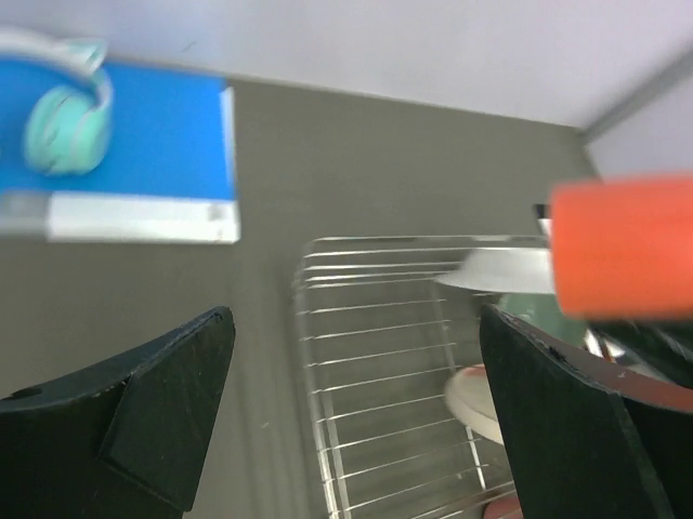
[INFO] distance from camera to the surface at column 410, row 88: 71.2 cm
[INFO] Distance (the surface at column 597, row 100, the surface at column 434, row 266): 57.2 cm
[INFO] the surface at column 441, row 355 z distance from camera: 57.0 cm
